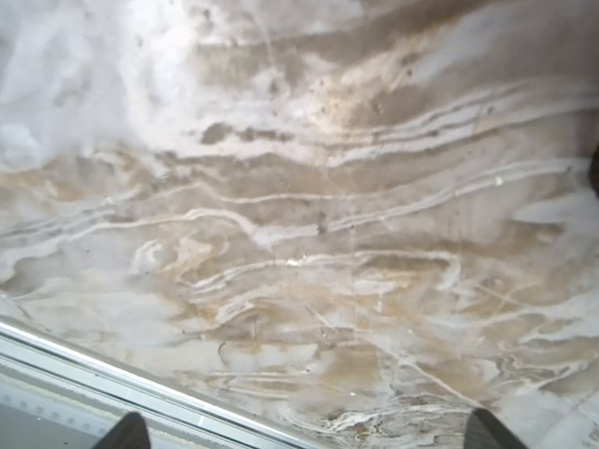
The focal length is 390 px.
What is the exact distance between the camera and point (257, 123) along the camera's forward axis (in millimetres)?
95

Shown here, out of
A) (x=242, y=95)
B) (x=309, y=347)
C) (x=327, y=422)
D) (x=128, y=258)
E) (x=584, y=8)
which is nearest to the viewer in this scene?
(x=584, y=8)

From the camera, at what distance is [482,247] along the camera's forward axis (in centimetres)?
11.1

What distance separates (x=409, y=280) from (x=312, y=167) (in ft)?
0.167

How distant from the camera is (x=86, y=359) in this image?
0.211 meters

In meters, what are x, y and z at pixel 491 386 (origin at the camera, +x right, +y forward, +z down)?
(0.081, 0.164, 0.064)

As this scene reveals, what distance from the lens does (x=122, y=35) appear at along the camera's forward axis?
0.085 m

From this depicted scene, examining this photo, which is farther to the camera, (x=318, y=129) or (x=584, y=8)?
(x=318, y=129)

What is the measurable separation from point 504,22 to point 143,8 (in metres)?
0.073

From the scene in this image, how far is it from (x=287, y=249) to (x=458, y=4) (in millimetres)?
79

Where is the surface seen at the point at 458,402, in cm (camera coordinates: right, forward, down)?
(7.3, 17.9, 7.6)

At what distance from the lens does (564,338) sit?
0.437 ft

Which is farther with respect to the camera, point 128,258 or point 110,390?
point 110,390

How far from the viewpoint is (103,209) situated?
12.7cm

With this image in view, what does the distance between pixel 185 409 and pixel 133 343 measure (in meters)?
0.072

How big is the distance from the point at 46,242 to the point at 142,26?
97 mm

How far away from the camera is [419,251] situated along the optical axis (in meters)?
0.116

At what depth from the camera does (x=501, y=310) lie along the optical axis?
12.8 cm

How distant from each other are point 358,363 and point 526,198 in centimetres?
10.1

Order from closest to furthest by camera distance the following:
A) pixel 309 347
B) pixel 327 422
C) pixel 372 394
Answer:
pixel 309 347
pixel 372 394
pixel 327 422

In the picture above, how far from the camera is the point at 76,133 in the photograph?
107 mm

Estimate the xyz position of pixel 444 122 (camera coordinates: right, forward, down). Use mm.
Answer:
(33, 86, -22)

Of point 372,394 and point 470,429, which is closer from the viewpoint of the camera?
point 470,429
